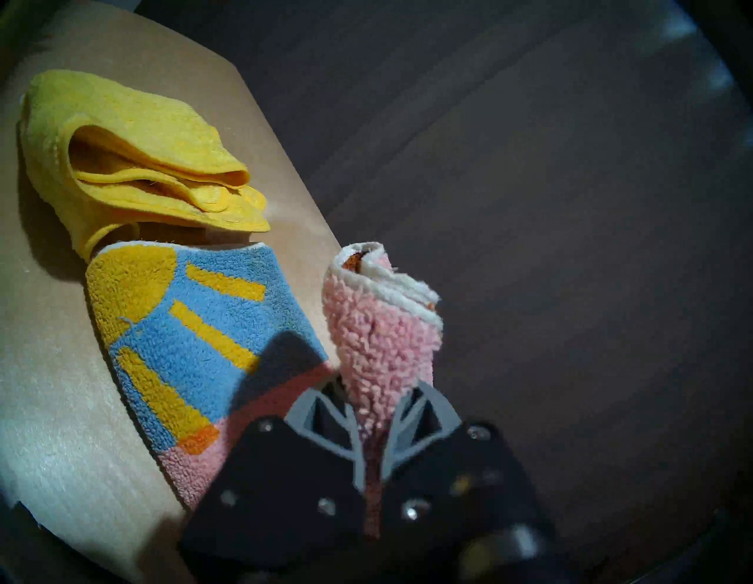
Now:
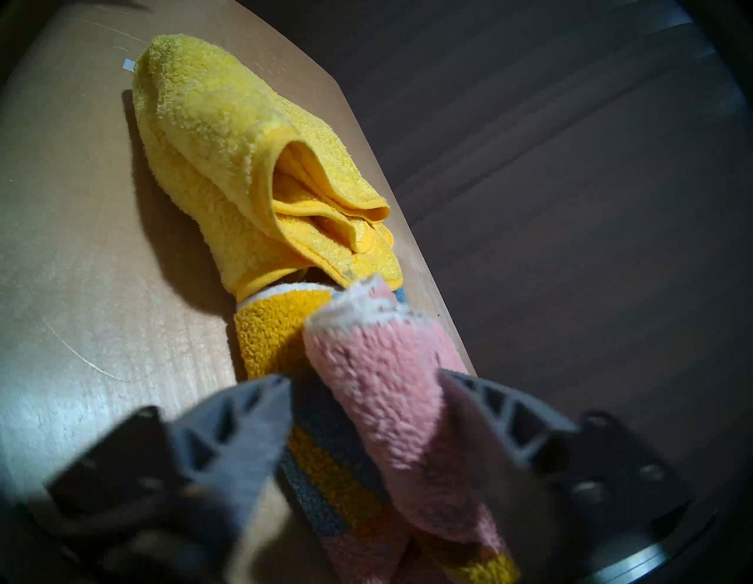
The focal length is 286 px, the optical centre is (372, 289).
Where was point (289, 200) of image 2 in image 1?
[109, 171]
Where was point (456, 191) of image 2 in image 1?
[380, 160]
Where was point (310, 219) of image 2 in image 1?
[136, 184]
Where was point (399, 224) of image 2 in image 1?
[297, 193]
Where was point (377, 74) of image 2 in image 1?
[292, 54]
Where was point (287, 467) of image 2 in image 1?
[126, 388]
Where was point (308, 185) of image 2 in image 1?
[129, 158]
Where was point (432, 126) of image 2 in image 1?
[349, 99]
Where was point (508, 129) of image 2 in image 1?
[422, 93]
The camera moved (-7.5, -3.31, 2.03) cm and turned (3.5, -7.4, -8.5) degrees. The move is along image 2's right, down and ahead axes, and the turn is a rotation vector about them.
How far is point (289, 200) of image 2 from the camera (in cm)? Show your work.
Match in image 1: (109, 171)
Lens distortion: too large to triangulate
Estimated depth ≈ 12.4 cm
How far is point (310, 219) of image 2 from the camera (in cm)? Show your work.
Match in image 1: (136, 184)
Lens distortion: too large to triangulate
Estimated depth ≈ 13.7 cm
